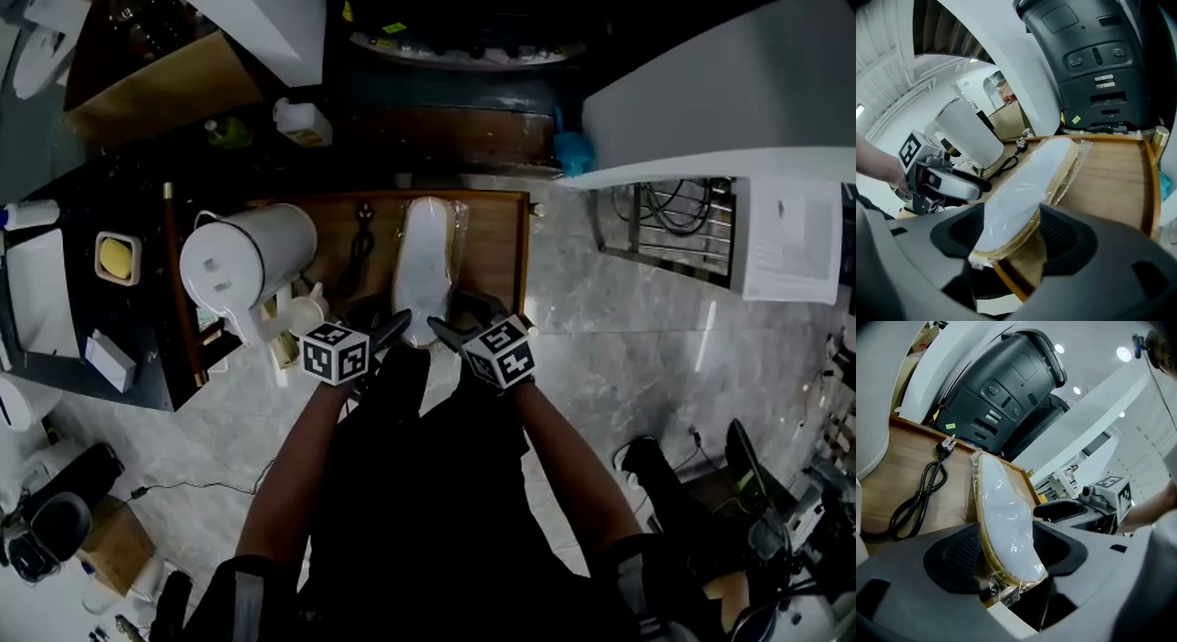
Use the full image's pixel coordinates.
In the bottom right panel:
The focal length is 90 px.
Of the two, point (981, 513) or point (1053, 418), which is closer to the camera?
point (981, 513)

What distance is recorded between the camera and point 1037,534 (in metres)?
0.085

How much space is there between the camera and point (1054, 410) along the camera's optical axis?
81.0 centimetres

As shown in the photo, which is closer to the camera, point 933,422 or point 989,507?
point 989,507

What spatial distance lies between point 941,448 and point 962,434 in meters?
0.544

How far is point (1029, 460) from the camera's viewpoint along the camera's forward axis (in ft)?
2.451

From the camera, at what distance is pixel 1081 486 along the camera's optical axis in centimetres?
466.1

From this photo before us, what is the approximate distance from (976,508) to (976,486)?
0.039m

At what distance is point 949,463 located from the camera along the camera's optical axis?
0.155m

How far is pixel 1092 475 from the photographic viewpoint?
441.9cm

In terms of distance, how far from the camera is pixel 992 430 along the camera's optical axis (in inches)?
25.64

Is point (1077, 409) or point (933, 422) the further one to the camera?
point (1077, 409)

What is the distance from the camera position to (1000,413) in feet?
1.812

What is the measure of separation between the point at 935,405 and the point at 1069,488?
49.94 inches

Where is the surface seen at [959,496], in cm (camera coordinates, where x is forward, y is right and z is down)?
(14.1, -9.3, 2.6)

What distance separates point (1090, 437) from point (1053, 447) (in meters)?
0.313

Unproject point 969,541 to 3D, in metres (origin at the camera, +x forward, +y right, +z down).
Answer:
(0.067, -0.038, 0.051)
